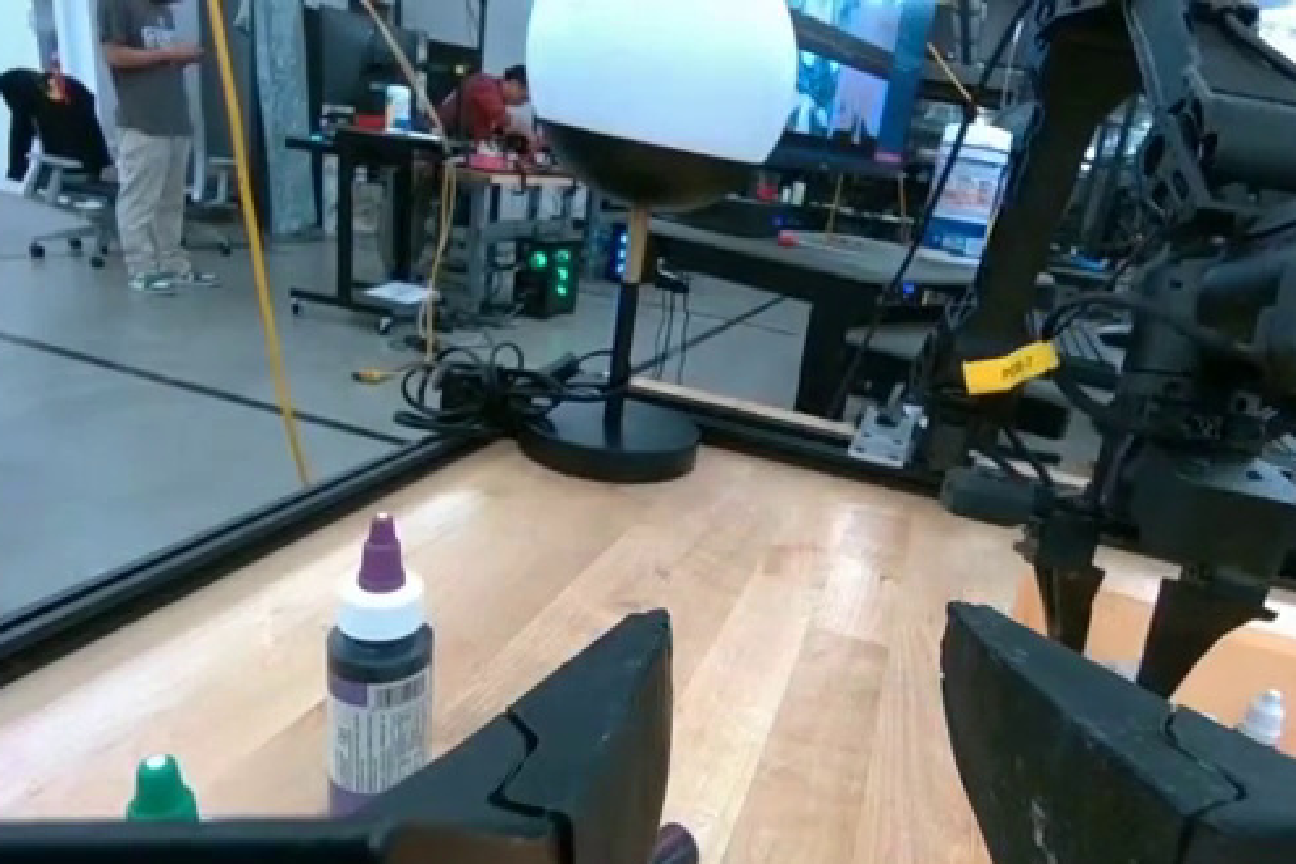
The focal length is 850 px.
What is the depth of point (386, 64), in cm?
418.4
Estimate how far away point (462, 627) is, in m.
0.44
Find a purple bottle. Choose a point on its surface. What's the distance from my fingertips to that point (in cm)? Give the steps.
Where the fingertips would meet: at (801, 629), depth ~ 11.0 cm
Purple bottle: at (380, 645), depth ~ 27.7 cm
Forward = object depth - fingertip depth = 27.7 - 11.0 = 16.7 cm
Right of the fingertips ~ -12.2 cm
Down from the fingertips ~ 3.5 cm
Total distance = sqrt(forward**2 + right**2 + down**2) = sqrt(16.7**2 + (-12.2)**2 + 3.5**2) = 21.0 cm
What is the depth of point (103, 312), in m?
4.06
